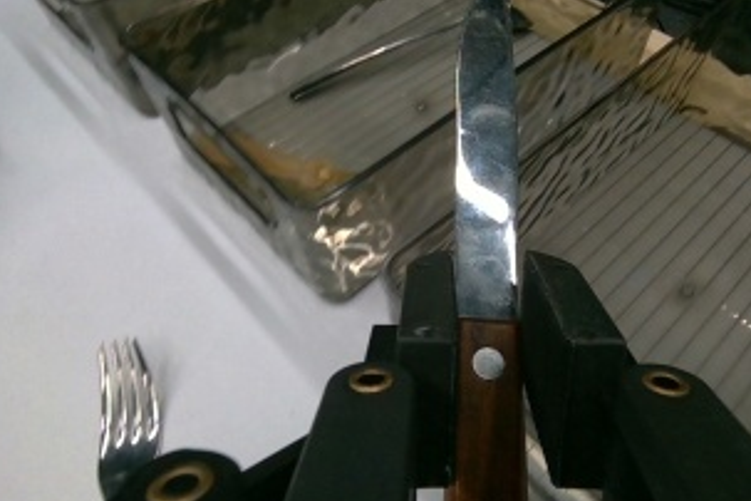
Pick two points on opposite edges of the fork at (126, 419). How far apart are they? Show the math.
True size: about 2.5 cm
Edge pixels: (102, 419), (159, 419)
Size in pixels = 159 - 102 = 57 px
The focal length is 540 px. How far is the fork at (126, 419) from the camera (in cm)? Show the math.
Depth = focal length * true size / size in pixels = 540 * 2.5 / 57 = 23.7 cm
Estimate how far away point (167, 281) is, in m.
0.27
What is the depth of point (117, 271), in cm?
27.2
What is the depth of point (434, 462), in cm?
7.5
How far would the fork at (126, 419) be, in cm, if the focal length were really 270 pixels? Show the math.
Depth = focal length * true size / size in pixels = 270 * 2.5 / 57 = 11.8 cm
